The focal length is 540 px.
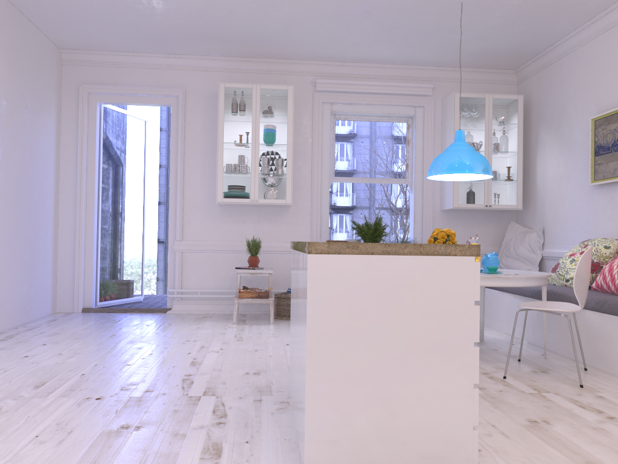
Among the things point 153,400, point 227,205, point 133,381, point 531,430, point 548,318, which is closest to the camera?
point 531,430

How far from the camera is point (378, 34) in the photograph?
5.38 metres

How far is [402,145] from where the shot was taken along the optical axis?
21.4 ft

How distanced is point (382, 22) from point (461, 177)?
1664 mm

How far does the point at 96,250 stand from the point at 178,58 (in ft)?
7.85

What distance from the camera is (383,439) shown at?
1.97 m

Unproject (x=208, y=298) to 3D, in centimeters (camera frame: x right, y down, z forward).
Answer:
(-115, 76, 613)

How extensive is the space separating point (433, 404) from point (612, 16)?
14.2 feet

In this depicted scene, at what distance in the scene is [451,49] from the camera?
5.78 metres

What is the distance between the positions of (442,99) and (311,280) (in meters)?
5.05

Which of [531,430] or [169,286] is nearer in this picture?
[531,430]

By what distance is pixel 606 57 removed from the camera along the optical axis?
4.82 meters

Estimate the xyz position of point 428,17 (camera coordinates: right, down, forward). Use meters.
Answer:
(1.10, -1.99, 4.95)

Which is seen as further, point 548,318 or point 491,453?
point 548,318

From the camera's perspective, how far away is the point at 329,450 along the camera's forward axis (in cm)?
196

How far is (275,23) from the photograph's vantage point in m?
5.17

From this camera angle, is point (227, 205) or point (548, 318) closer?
point (548, 318)

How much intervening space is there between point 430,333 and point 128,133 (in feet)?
18.8

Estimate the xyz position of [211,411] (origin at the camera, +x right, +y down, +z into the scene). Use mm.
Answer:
(-478, 881, 2627)

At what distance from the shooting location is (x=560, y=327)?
4151 millimetres

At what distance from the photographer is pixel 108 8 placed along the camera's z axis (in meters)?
4.87

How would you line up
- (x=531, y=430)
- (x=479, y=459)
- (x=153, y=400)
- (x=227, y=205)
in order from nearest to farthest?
1. (x=479, y=459)
2. (x=531, y=430)
3. (x=153, y=400)
4. (x=227, y=205)

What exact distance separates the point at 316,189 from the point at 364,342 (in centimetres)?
438
